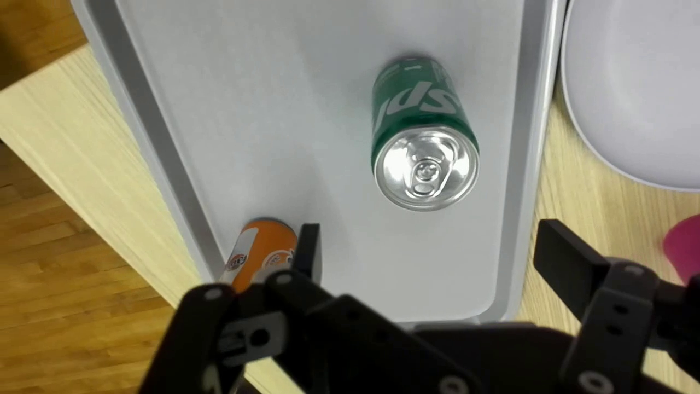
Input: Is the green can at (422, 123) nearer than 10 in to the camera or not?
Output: Yes
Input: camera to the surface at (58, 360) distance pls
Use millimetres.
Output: 1806
